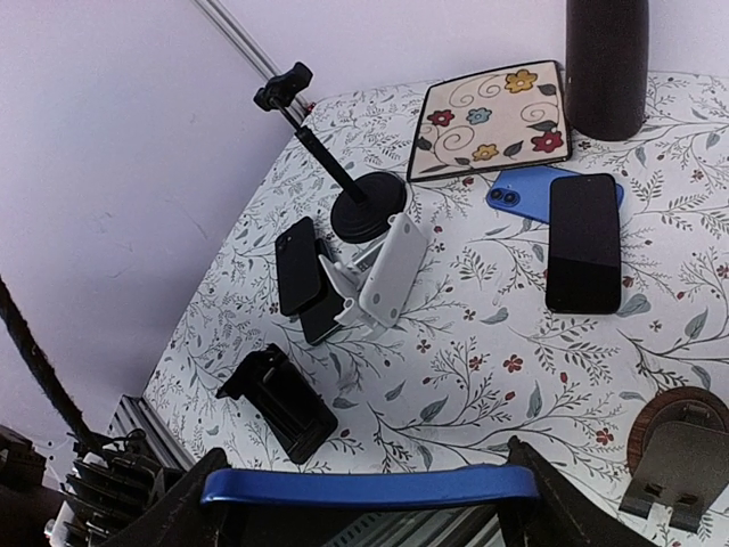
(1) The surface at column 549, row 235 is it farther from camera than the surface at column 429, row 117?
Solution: no
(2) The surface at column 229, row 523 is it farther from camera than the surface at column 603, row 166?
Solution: no
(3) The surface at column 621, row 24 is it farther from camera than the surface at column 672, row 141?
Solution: no
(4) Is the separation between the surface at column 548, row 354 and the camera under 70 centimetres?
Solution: yes
